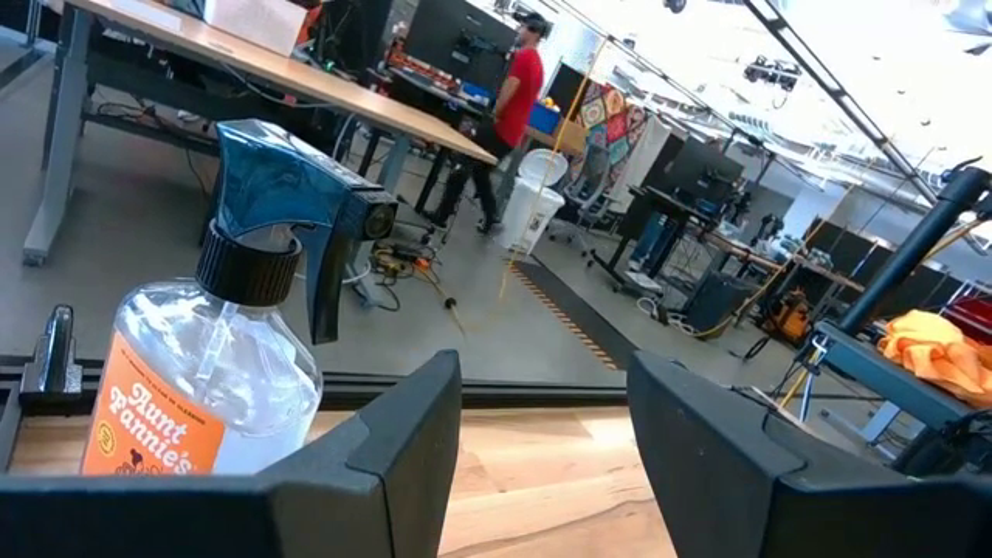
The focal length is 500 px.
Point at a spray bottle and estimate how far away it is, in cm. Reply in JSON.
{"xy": [208, 400], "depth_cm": 17.1}
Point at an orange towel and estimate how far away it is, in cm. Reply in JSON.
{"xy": [924, 343], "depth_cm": 95.2}
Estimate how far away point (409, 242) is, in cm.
340.3
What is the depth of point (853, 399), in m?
4.32
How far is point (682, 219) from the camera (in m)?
4.75
